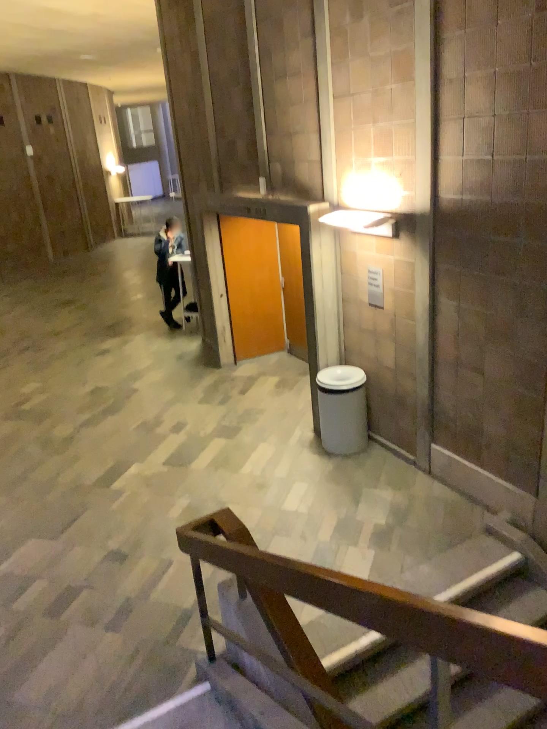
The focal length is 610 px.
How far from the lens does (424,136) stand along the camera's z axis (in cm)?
427

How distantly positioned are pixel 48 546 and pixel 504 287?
3885mm

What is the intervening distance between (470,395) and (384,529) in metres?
1.20

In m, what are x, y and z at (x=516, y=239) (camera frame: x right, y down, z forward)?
(1.55, -0.75, 3.86)

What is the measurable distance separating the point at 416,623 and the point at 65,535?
160 inches

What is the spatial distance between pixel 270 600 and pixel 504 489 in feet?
8.27

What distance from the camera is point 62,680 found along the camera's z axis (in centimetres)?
353

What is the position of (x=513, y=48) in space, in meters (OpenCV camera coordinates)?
(1.41, -1.80, 3.55)

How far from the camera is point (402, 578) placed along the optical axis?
412 centimetres

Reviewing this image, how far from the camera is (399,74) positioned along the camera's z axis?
4.39 metres

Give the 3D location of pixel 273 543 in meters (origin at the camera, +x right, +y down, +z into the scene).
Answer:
(0.01, 1.40, 4.51)

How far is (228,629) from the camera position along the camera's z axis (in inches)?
129

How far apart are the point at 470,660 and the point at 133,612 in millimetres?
3210

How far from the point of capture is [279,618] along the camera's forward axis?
261 cm

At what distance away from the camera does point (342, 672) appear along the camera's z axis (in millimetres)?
3262

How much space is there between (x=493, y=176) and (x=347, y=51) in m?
1.67

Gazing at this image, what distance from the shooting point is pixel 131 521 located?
16.1ft

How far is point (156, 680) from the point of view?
11.3ft
